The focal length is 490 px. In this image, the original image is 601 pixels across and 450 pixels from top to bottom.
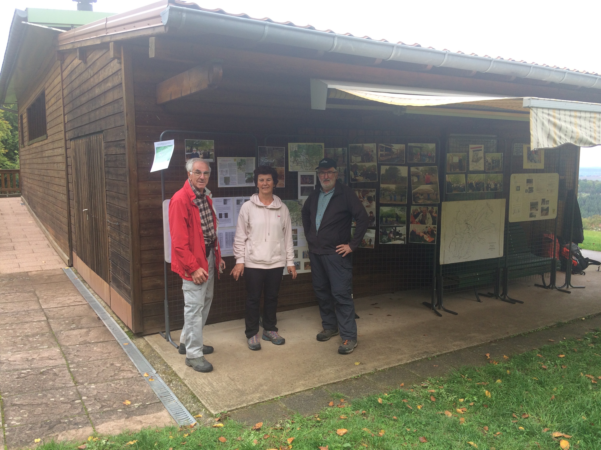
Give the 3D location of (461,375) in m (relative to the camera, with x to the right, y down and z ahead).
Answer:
(1.40, 1.31, 4.27)

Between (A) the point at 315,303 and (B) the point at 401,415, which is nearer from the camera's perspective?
(B) the point at 401,415

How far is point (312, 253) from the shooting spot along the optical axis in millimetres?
5102

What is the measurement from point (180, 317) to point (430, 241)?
3158mm

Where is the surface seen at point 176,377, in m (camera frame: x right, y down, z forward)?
(-1.09, 1.34, 4.29)

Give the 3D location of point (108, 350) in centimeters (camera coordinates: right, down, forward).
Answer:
(-192, 126, 490)

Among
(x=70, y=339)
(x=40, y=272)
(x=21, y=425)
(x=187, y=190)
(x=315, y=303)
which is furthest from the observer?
(x=40, y=272)

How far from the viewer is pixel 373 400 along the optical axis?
378 centimetres

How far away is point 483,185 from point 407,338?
2.67 meters

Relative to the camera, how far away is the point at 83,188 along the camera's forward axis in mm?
7262

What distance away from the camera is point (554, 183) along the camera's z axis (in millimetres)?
7227

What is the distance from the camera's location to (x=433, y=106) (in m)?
3.80

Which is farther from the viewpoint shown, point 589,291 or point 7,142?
point 7,142

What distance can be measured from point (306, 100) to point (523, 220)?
3.65 meters

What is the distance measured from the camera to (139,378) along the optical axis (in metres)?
4.29

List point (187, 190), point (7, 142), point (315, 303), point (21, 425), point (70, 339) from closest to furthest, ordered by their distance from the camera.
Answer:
point (21, 425) < point (187, 190) < point (70, 339) < point (315, 303) < point (7, 142)

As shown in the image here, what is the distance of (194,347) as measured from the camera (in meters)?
4.38

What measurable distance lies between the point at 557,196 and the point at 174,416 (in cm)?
636

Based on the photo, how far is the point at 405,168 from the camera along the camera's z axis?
6184 millimetres

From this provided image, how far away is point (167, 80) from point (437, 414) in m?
3.76

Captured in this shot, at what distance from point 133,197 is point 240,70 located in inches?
66.4

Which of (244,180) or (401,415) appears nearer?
(401,415)

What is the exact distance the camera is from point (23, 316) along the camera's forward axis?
5887 millimetres
